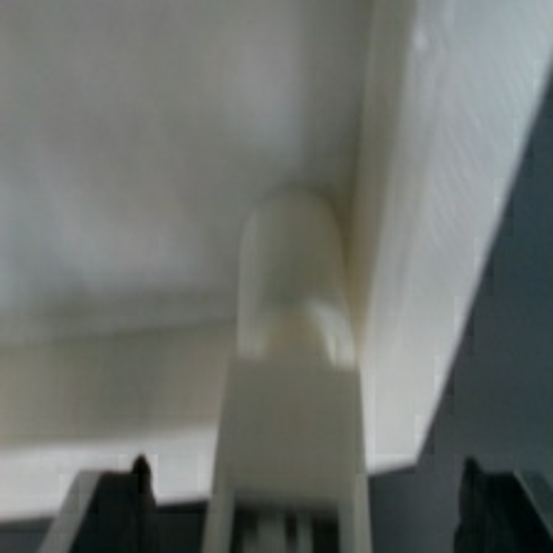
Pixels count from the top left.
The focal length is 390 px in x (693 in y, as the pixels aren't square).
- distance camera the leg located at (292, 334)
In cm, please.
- ~10.0 centimeters.
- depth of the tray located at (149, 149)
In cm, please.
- ~10.5 centimeters.
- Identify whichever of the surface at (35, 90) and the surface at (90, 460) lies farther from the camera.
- The surface at (90, 460).
